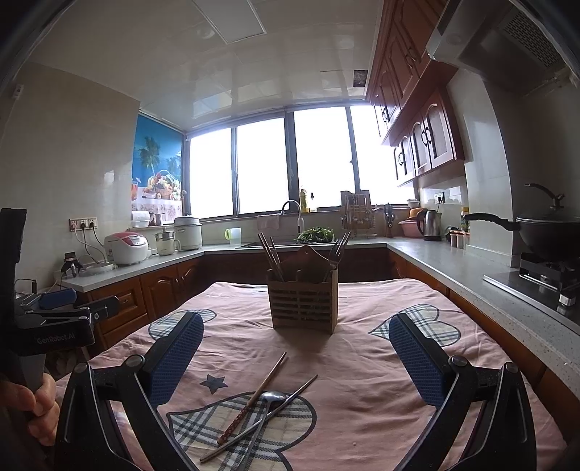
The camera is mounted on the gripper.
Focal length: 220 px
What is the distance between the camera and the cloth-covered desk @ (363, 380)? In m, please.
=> About 0.282 meters.
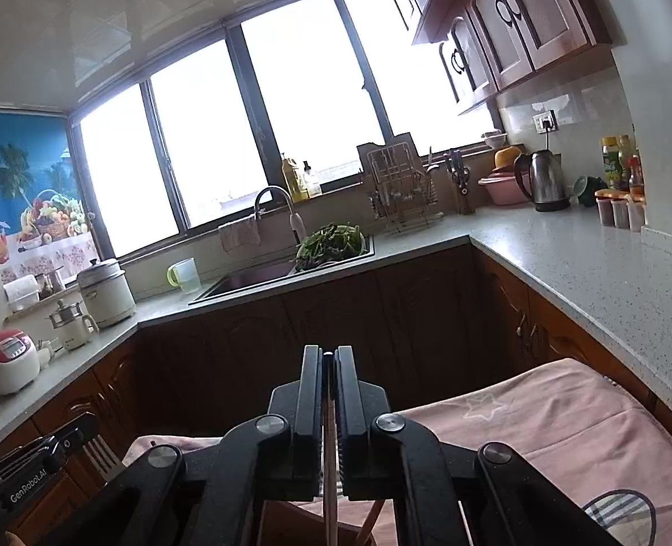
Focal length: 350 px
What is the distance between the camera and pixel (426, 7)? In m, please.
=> About 1.059 meters.
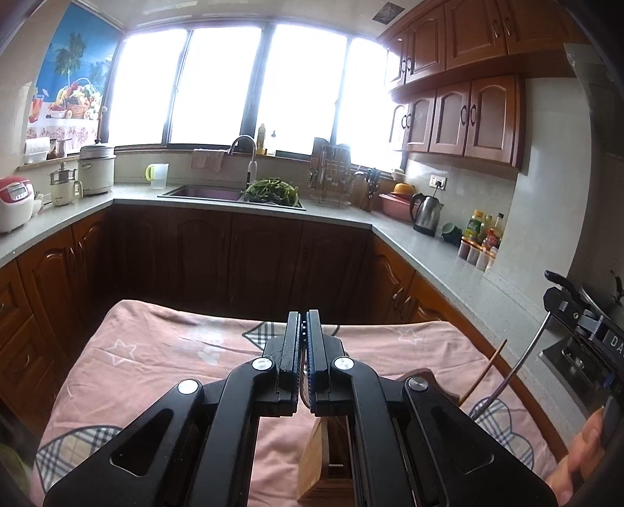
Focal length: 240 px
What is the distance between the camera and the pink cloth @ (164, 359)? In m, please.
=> About 0.316 meters.
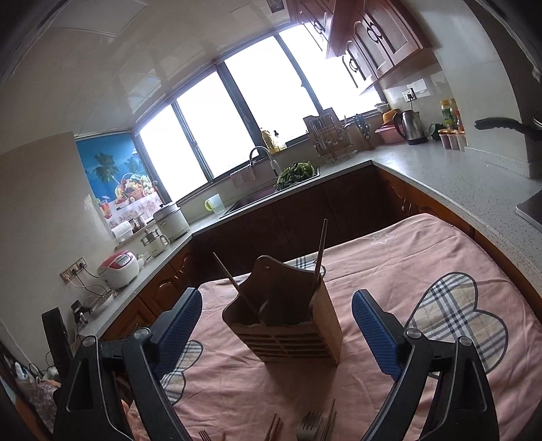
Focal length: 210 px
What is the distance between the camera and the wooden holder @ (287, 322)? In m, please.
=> About 0.268 meters.
